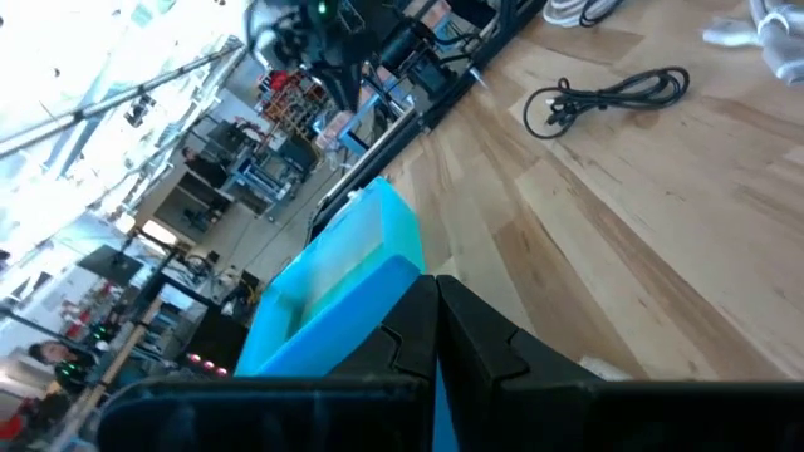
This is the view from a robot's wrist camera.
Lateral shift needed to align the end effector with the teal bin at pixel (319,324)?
8.8 cm left, approximately.
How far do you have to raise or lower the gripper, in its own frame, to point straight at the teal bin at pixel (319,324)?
It's 15.3 cm down in the gripper's frame.
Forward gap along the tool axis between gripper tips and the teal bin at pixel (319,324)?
Around 22.3 cm forward.
